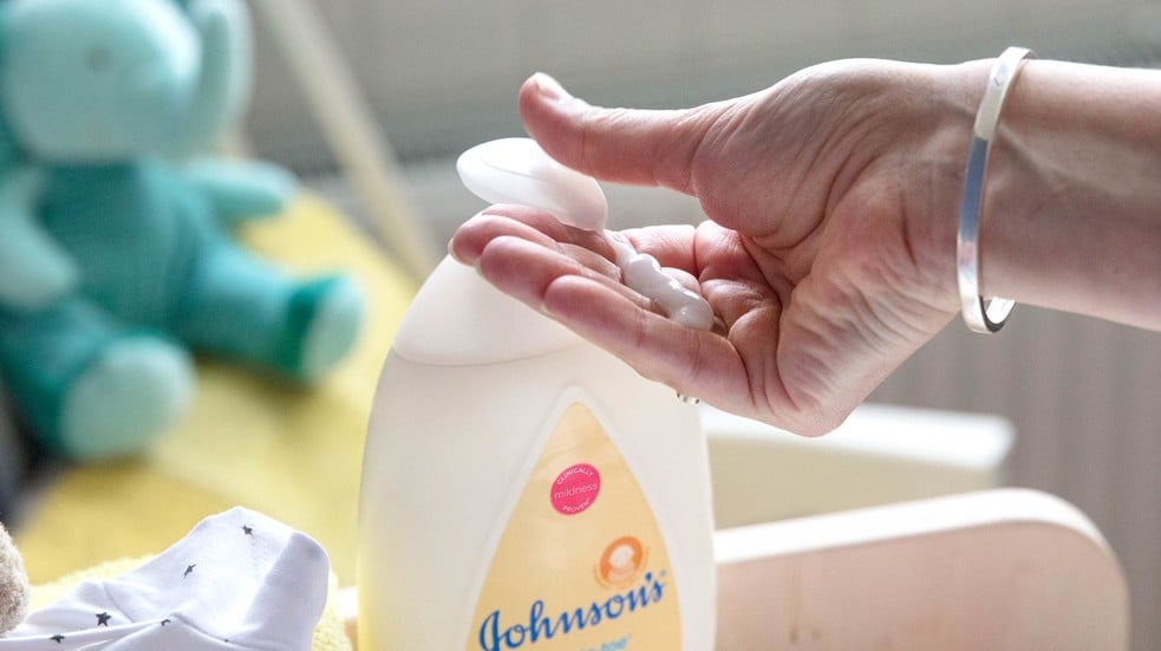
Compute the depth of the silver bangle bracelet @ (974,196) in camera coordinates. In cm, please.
46.8 cm
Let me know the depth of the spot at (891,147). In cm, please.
48.8 cm
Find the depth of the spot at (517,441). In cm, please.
46.1 cm
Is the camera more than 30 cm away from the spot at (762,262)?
yes
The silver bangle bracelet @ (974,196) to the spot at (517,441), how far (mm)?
119 mm
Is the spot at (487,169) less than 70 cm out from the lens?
yes
